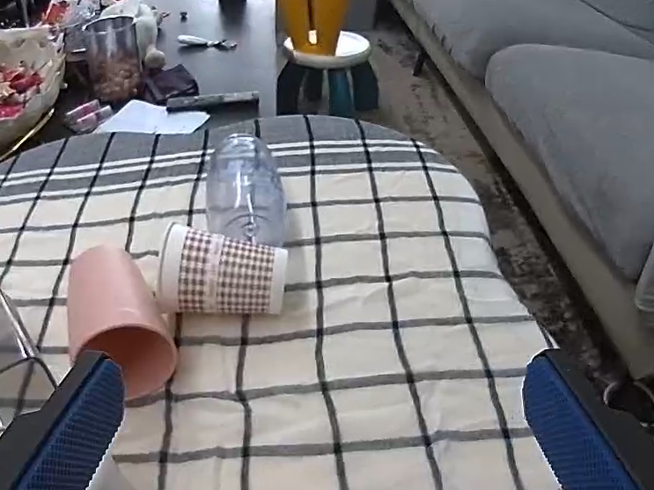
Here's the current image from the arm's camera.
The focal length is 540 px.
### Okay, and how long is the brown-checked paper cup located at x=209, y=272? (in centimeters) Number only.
9.1

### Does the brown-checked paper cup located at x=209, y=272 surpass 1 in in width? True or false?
True

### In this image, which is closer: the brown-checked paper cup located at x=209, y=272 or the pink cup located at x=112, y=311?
pink cup

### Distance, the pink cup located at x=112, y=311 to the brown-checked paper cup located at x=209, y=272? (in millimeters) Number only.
80

